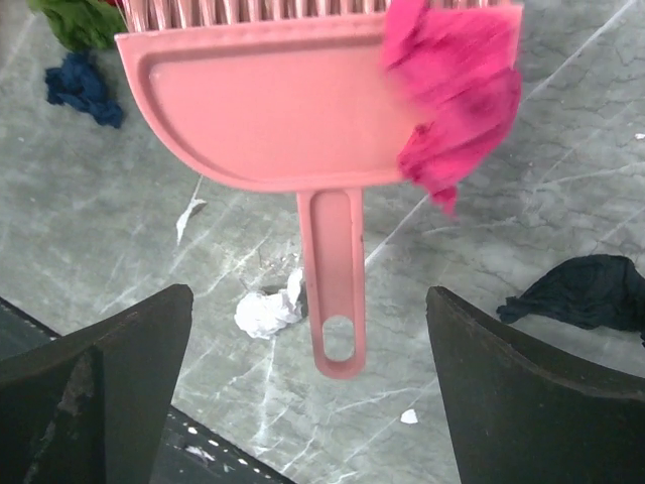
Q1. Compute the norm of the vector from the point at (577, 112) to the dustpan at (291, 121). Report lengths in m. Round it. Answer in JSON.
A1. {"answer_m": 0.15}

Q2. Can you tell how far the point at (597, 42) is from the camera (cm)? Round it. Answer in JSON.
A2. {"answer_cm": 21}

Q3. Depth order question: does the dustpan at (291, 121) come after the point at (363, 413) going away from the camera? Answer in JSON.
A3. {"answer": false}

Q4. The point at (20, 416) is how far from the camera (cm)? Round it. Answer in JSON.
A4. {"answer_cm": 7}

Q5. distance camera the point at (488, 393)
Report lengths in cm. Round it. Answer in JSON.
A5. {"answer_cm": 9}

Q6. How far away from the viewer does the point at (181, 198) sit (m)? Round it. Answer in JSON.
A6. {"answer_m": 0.28}

